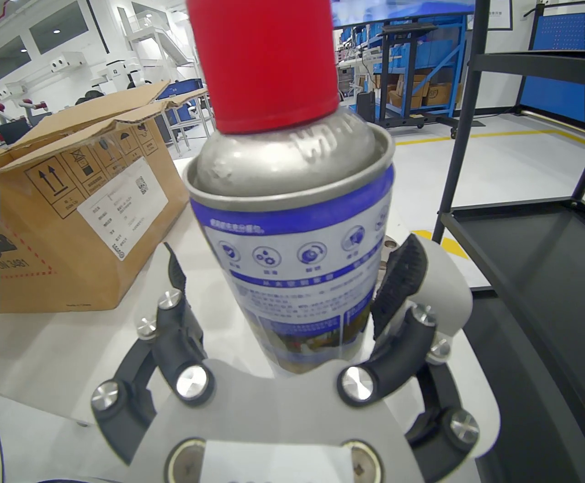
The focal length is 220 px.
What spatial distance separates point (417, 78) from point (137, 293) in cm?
344.9

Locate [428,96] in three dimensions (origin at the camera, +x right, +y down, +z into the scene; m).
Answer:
(1.849, -1.759, 2.527)

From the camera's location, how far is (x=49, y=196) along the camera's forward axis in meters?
0.176

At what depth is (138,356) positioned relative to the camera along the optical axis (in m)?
0.078

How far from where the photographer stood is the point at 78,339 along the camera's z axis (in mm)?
210

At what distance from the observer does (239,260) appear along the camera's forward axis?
6.9 centimetres

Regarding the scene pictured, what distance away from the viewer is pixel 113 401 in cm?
6.3

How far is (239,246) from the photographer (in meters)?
0.065

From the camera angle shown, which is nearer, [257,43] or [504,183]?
[257,43]

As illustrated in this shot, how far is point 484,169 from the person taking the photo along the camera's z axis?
1.532m

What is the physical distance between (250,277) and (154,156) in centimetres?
32.8

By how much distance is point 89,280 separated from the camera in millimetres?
208

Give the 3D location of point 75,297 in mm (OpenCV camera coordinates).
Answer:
(-212, 62, 220)

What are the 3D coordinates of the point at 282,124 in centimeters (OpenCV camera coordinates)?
(0.0, -2.9, 5.5)

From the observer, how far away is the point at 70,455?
15.3 centimetres

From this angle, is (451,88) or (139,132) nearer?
(139,132)

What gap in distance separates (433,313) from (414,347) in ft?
0.047

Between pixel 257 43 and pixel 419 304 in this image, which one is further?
pixel 419 304

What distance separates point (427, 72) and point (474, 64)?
2.997 meters

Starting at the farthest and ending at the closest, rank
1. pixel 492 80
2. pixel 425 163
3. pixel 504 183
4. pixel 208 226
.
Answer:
pixel 492 80 → pixel 425 163 → pixel 504 183 → pixel 208 226

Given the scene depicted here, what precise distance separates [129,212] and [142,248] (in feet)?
0.156

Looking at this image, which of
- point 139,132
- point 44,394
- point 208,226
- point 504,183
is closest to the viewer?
point 208,226

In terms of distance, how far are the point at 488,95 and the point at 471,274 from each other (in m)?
2.997
